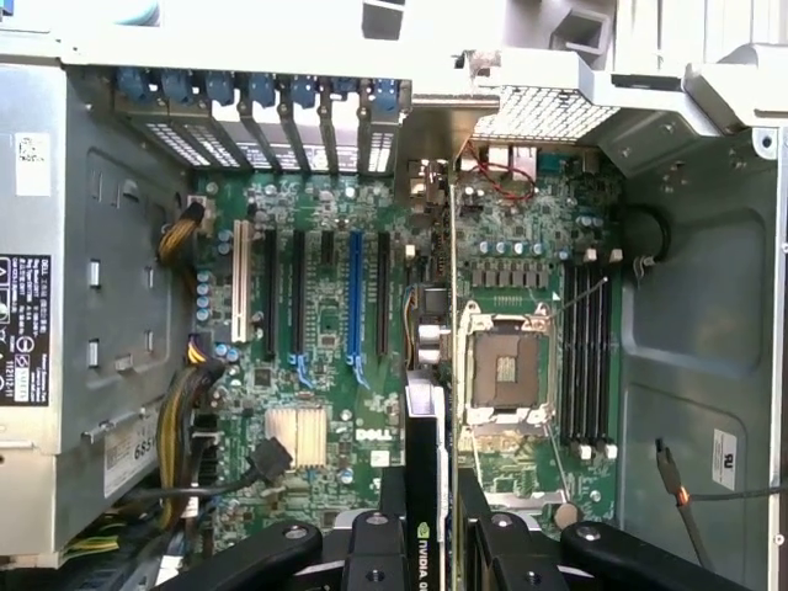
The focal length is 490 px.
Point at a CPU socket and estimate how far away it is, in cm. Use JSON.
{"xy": [507, 350], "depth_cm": 36.8}
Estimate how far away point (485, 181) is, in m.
0.366
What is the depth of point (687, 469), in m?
0.297
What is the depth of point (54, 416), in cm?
20.4
